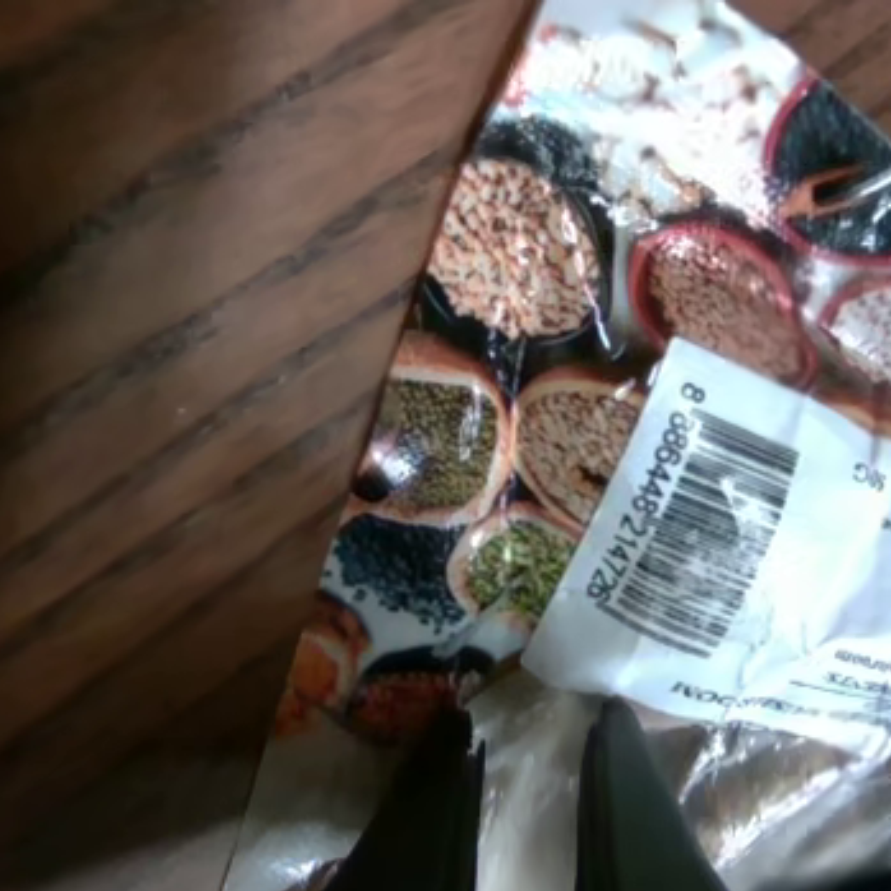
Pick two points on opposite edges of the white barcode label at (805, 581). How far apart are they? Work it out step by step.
Real size ~ 3.7 cm
Endpoints: (740, 719), (873, 440)
Size in pixels = sqrt((873 - 740)**2 + (719 - 440)**2) = 309 px
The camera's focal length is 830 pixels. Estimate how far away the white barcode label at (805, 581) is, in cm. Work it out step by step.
Distance from the camera = focal length * real size / size in pixels = 830 * 3.7 / 309 = 9.9 cm
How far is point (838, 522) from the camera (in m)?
0.096
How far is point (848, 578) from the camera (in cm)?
9.8
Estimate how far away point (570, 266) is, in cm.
7.8
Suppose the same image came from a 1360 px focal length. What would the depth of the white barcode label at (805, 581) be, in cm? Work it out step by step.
Distance from the camera = focal length * real size / size in pixels = 1360 * 3.7 / 309 = 16.3 cm
